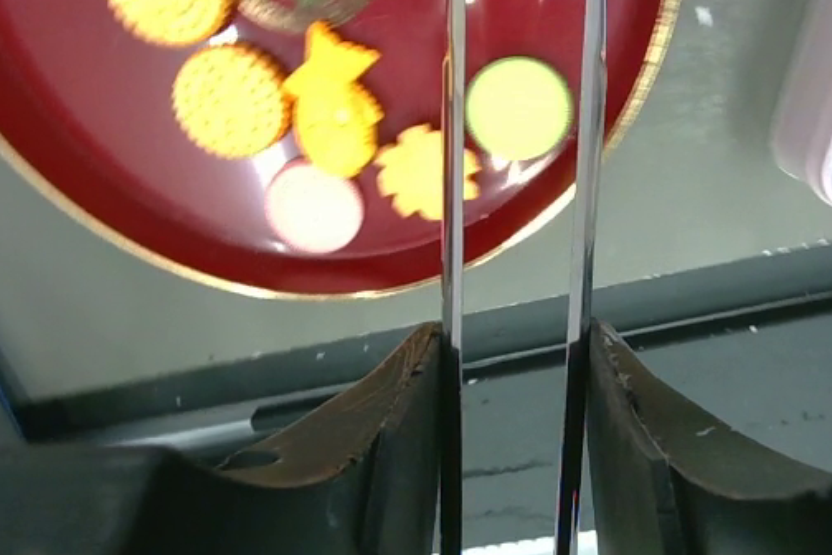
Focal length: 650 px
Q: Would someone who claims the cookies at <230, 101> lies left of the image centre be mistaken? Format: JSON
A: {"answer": "no"}
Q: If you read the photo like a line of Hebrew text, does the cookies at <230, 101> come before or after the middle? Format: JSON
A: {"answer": "after"}
